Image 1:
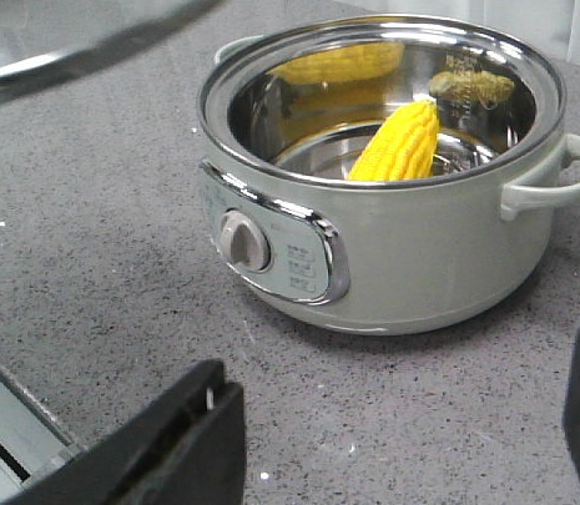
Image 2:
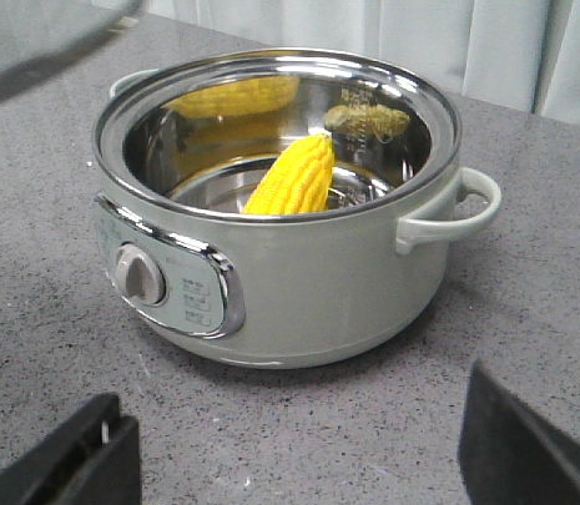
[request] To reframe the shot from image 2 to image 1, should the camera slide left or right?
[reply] Left
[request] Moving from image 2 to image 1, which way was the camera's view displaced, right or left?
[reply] Left
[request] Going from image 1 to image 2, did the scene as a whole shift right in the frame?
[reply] No
